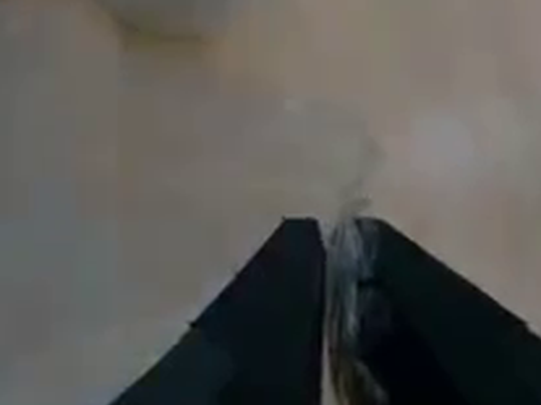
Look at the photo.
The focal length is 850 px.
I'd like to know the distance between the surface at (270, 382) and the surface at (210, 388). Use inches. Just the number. 0.2
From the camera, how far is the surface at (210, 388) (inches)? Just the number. 2.5
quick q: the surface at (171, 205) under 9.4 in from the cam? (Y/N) N.
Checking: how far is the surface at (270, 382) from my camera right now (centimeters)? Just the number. 6.6
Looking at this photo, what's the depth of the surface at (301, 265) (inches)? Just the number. 3.5
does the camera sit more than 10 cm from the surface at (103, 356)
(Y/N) Y.
